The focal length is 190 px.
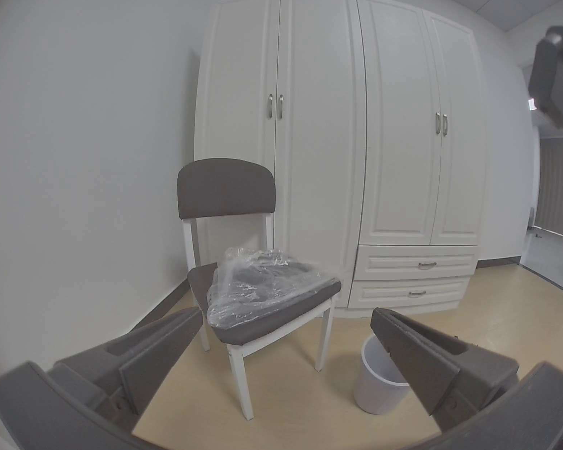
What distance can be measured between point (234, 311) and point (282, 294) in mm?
121

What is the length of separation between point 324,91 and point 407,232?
2.465 ft

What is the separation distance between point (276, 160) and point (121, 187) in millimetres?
682

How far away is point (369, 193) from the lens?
30.33 inches

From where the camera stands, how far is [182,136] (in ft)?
3.344

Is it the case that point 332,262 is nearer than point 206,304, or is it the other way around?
point 206,304

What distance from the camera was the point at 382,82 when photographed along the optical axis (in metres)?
0.636

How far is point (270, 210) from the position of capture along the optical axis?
2.527ft

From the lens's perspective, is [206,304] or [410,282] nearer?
[206,304]

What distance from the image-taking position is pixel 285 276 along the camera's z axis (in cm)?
50.7

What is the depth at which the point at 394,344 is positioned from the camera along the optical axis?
69 mm

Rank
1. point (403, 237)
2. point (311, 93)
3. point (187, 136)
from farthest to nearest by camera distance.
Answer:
point (187, 136) → point (403, 237) → point (311, 93)

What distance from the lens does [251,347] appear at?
37.5 centimetres

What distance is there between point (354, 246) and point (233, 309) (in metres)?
0.662

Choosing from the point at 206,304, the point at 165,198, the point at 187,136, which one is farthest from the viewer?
the point at 187,136

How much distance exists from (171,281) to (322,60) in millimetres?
1398

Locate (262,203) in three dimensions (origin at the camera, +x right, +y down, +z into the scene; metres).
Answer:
(-0.076, -0.084, 0.738)

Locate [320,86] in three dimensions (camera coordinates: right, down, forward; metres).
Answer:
(0.168, -0.601, 0.678)

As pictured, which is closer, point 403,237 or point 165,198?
point 403,237

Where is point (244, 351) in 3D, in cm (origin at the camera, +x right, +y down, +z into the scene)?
(-8.3, 28.2, 36.5)

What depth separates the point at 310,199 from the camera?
807 mm

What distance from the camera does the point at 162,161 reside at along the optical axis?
875mm

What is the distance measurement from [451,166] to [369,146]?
1.498 ft
